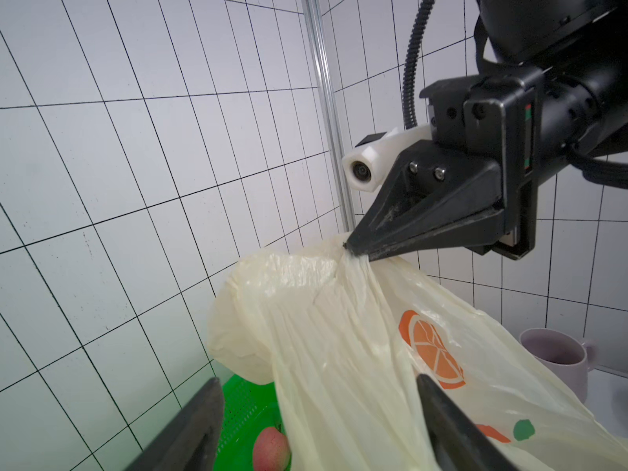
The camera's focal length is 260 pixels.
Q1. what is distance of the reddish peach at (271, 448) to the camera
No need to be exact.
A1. 44 centimetres.

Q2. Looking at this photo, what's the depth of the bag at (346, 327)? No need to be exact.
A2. 12 centimetres.

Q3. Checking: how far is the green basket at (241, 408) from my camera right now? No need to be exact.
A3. 55 centimetres.

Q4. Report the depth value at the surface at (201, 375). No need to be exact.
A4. 55 centimetres.

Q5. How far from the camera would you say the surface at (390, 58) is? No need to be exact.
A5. 62 centimetres.

